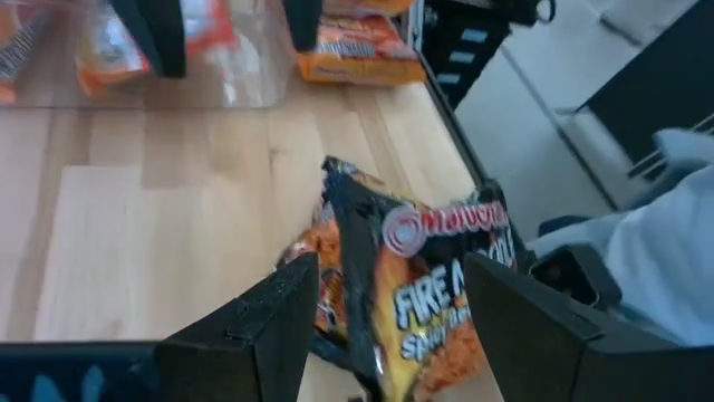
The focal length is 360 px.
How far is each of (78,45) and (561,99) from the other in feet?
8.463

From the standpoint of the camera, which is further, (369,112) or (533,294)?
(369,112)

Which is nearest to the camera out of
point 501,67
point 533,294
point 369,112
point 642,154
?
point 533,294

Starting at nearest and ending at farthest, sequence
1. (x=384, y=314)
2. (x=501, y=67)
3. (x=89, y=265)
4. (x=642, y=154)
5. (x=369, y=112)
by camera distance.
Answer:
(x=384, y=314)
(x=89, y=265)
(x=369, y=112)
(x=642, y=154)
(x=501, y=67)

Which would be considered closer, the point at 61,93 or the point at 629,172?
the point at 61,93

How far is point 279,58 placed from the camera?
13.68 inches

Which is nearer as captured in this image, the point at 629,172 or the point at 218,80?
the point at 218,80

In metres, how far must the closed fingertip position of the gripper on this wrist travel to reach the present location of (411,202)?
0.070

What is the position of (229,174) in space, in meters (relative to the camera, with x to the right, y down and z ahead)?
(-0.095, -0.021, 0.262)

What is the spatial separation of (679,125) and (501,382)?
2371 mm

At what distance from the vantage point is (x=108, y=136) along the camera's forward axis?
0.248 m

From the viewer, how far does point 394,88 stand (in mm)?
380

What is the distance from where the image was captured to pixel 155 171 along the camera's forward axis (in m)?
0.245

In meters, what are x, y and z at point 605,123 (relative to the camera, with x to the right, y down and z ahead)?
(1.458, -0.481, 2.129)

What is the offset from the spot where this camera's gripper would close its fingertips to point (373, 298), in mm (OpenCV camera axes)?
(-4, 25, 58)

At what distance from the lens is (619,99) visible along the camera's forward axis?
2.038m

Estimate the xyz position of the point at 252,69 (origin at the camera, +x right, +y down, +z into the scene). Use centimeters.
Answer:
(-9.7, -12.1, 32.5)

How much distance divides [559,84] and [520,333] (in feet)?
9.196

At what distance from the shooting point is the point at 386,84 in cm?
36.1

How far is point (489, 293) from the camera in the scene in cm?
9.0

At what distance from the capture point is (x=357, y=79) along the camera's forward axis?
13.57 inches

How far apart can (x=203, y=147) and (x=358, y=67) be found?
0.157 meters

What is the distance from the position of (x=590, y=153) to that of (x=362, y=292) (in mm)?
2337

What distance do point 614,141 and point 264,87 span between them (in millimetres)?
2457

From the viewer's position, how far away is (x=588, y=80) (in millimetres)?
2572

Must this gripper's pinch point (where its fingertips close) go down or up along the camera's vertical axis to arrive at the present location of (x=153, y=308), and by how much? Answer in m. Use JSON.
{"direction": "down", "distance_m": 0.039}

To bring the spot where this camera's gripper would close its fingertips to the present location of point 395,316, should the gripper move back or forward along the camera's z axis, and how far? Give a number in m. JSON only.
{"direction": "forward", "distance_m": 0.054}
